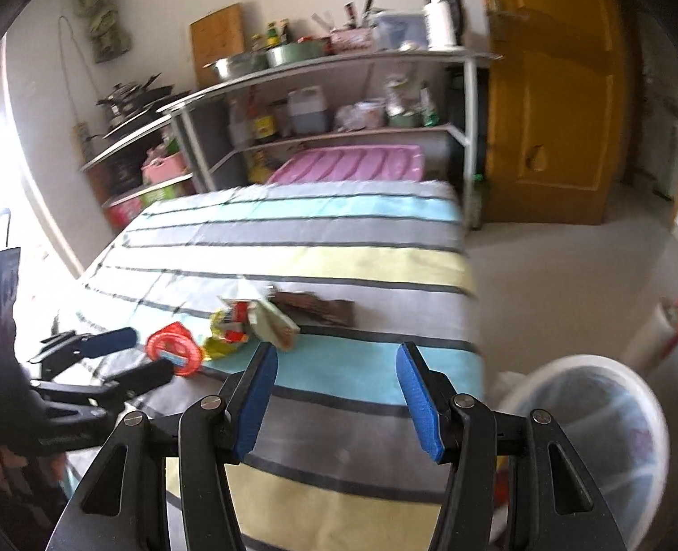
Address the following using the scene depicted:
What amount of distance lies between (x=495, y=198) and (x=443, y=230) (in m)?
0.975

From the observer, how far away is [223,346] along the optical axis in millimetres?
187

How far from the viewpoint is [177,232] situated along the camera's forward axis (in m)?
0.366

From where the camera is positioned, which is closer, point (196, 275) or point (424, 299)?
point (424, 299)

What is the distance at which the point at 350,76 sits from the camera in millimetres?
1027

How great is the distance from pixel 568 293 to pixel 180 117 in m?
1.573

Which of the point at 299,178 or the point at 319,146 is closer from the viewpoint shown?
the point at 299,178

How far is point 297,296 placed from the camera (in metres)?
0.204

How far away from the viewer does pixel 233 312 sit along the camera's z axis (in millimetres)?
188

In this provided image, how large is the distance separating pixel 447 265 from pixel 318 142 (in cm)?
110.2

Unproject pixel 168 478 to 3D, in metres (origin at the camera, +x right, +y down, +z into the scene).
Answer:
(-0.115, 0.137, 0.121)

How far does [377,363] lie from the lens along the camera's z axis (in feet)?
0.573

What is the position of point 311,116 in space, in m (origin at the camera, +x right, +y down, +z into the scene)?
(-0.115, -0.678, 1.038)

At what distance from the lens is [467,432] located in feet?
0.200

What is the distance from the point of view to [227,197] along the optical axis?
0.419 metres

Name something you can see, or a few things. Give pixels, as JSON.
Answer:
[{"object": "white lined trash bin", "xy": [605, 435]}]

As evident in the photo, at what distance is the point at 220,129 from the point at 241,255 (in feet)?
3.515

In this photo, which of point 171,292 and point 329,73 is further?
point 329,73
